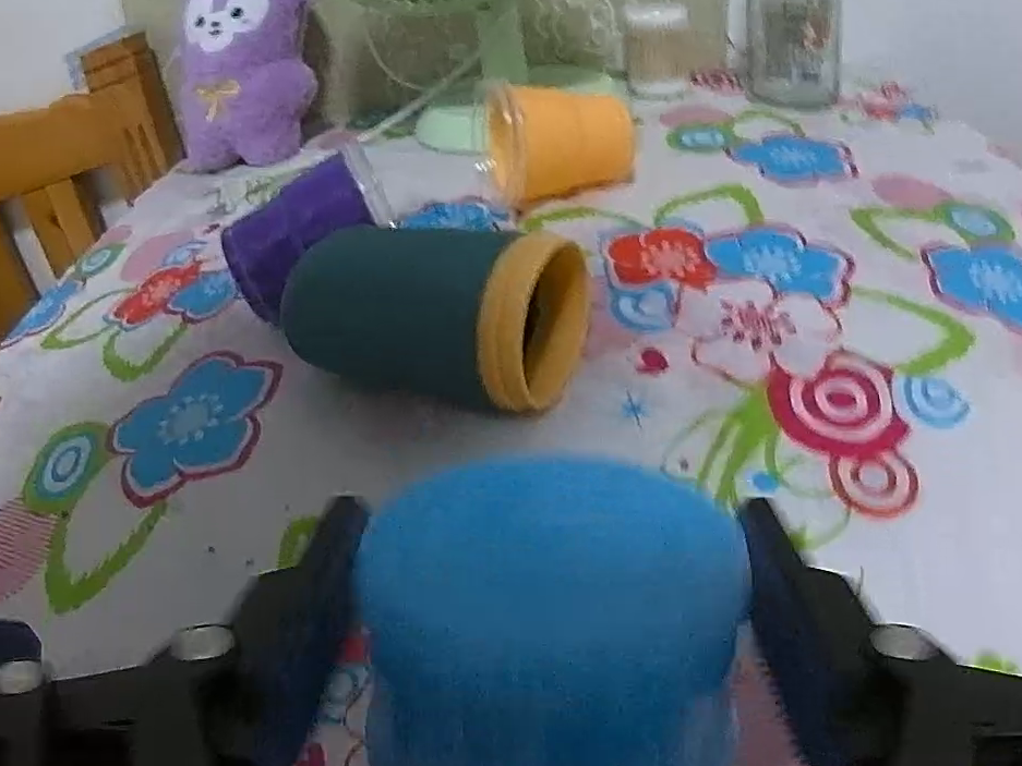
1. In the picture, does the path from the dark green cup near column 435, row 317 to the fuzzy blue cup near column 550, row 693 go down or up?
down
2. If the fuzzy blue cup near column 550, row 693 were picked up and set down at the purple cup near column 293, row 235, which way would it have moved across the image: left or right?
left
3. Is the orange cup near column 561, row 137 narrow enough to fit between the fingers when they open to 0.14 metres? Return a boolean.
True
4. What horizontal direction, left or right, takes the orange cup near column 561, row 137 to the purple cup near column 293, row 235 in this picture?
left
